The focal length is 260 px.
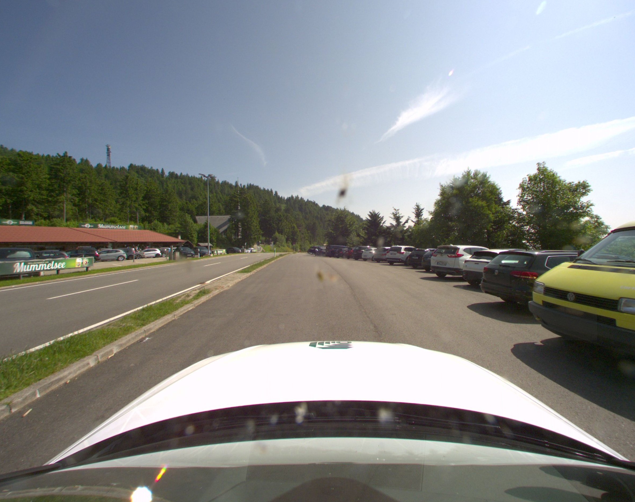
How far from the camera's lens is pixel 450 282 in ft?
34.9

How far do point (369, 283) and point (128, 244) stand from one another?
6590 centimetres

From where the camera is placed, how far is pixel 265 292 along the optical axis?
27.9 feet

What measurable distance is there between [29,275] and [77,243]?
48.0m

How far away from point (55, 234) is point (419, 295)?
66.2 meters

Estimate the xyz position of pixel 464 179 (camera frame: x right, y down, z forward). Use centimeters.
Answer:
(1349, -640, 2302)

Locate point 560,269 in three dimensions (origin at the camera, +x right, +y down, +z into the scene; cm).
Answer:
(368, 28, 378)

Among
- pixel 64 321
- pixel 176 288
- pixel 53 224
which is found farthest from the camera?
pixel 53 224

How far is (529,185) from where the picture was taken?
70.1 ft

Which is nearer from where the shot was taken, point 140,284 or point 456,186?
point 140,284

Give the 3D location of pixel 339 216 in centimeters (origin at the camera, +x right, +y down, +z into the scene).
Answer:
(447, -664, 5025)

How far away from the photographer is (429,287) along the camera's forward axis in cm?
928

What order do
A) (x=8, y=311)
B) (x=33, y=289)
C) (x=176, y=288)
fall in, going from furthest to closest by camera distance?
1. (x=33, y=289)
2. (x=176, y=288)
3. (x=8, y=311)

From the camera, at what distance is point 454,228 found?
25.5 metres

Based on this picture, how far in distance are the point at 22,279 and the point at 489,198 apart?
3035 cm

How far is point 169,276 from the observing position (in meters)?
13.7

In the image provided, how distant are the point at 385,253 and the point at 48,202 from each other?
91.7 meters

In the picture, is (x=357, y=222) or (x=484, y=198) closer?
(x=484, y=198)

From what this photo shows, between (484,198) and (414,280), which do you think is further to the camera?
(484,198)

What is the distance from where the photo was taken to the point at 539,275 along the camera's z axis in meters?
4.04

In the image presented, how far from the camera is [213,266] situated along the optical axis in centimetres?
2008

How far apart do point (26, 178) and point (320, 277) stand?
90257 mm

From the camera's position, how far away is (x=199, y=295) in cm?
735
